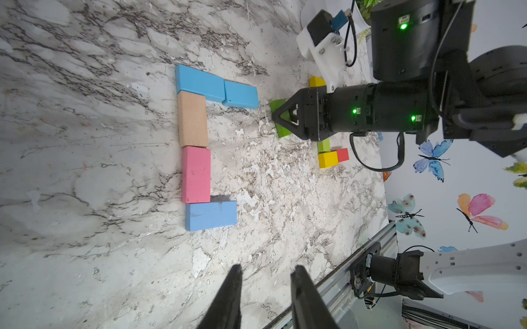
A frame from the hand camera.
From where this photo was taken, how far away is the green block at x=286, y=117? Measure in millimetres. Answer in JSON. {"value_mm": 305}
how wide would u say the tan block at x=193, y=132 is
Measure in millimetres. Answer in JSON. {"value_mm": 32}
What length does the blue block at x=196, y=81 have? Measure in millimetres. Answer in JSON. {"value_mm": 60}
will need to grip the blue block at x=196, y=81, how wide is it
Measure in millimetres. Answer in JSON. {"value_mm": 29}
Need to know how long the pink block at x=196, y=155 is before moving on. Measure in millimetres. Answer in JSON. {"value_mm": 60}
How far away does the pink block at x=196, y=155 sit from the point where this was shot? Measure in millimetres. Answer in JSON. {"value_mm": 213}
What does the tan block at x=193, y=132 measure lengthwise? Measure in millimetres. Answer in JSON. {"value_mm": 60}
